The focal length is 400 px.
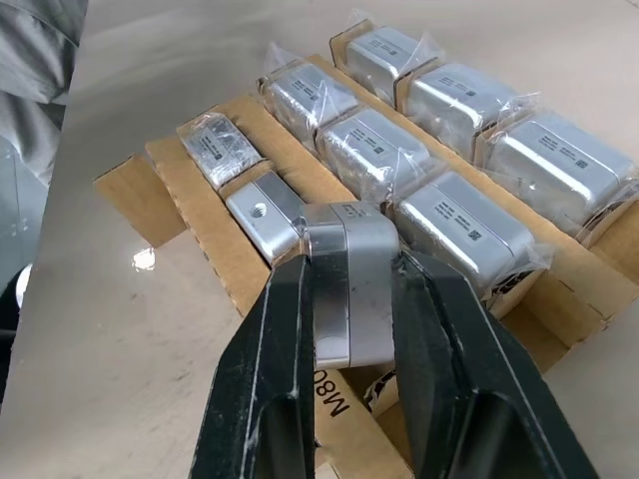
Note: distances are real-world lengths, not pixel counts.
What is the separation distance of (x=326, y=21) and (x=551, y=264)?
0.25 meters

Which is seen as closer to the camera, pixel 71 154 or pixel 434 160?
pixel 434 160

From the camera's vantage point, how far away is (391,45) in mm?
182

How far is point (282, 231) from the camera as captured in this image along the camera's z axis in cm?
14.1

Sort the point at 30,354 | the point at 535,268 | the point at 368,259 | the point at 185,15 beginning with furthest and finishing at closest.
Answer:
1. the point at 185,15
2. the point at 30,354
3. the point at 535,268
4. the point at 368,259

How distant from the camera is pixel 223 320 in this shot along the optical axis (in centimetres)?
18.0

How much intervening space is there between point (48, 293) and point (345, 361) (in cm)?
18.5

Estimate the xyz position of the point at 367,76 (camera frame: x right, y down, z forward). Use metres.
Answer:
(0.025, -0.076, 0.186)

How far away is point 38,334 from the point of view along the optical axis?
198 millimetres

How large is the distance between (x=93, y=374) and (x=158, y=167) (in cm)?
10.1

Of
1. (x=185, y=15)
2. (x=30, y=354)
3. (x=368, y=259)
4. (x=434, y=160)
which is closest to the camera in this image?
(x=368, y=259)

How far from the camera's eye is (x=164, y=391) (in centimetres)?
16.8

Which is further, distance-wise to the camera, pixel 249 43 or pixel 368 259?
pixel 249 43

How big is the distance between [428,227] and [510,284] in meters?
0.03

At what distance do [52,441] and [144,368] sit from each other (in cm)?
4.7

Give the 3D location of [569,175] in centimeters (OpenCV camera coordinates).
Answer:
(8.5, -2.1, 13.1)

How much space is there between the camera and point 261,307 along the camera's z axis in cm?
7.2

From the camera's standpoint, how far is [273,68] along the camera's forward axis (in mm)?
189

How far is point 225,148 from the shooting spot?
16.8 cm

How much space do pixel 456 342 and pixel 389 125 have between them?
0.360 feet

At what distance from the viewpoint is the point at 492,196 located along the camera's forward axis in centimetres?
14.1

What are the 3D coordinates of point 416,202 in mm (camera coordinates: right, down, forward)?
(35, -12, 135)

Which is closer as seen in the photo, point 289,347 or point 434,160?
point 289,347
